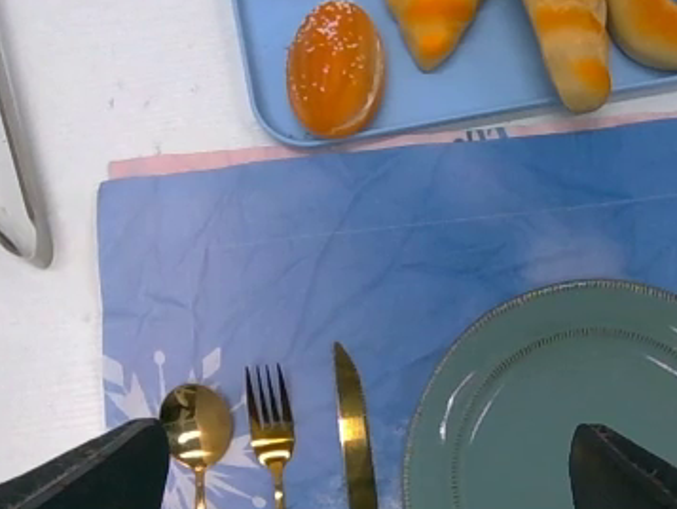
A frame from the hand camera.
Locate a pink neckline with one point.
Pink neckline not visible

